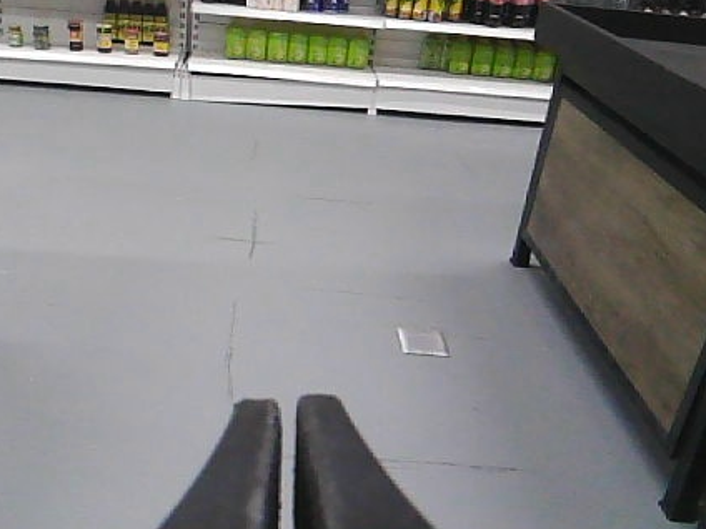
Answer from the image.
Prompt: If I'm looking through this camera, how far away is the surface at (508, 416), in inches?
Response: 71.8 inches

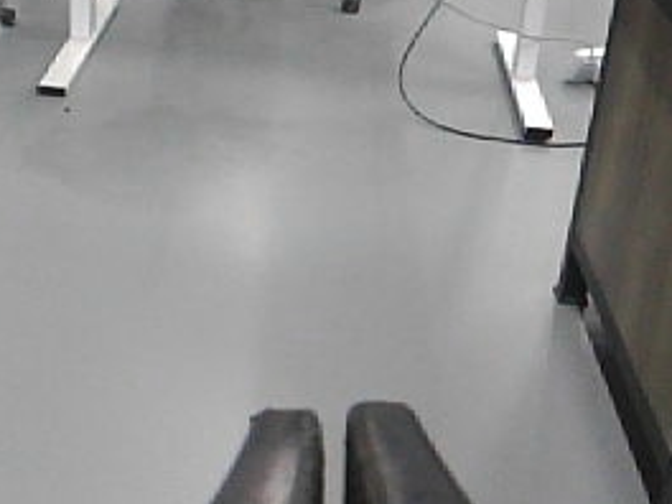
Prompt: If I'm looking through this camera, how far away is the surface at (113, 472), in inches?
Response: 63.7 inches

